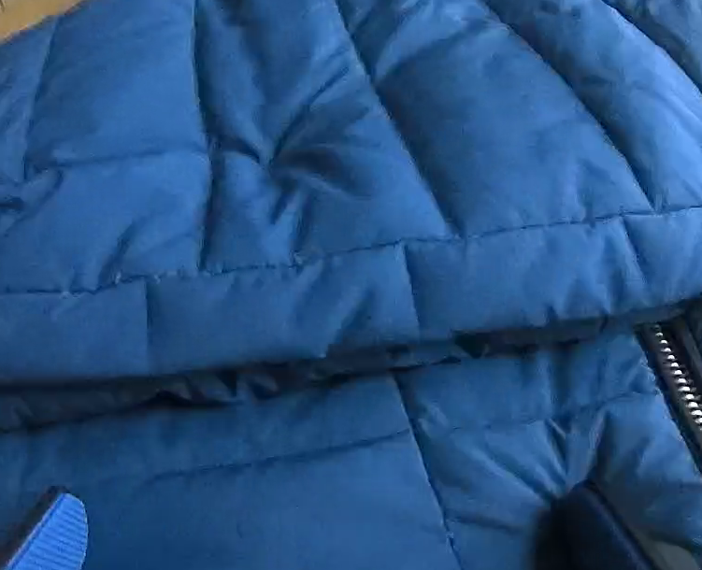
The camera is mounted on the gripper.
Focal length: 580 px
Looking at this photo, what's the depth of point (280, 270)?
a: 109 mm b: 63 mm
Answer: a
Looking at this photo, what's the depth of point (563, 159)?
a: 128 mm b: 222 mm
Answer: a
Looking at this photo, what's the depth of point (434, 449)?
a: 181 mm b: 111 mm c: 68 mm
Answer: b
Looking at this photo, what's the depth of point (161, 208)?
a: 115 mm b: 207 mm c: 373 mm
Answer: a
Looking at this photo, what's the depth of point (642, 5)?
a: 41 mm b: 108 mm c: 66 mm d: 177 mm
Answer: d
